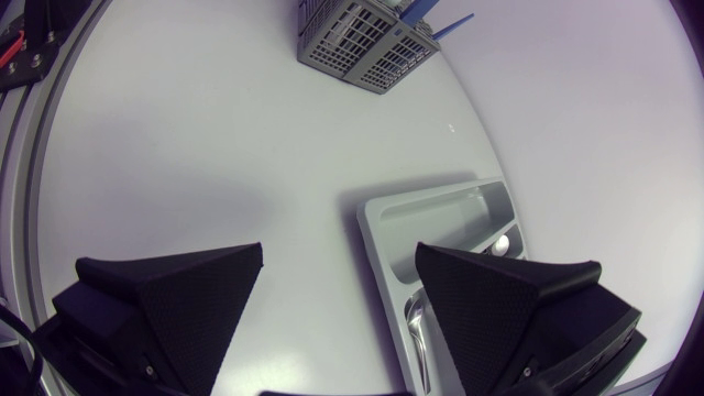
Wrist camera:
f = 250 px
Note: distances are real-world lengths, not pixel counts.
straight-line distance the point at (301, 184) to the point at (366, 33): 7.3 in
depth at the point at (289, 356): 6.0 in
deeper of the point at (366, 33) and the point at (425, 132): the point at (425, 132)
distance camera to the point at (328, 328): 7.1 in
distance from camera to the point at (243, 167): 7.6 in
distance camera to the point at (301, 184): 8.7 in
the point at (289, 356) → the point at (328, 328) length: 1.6 in
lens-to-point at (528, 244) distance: 22.4 in
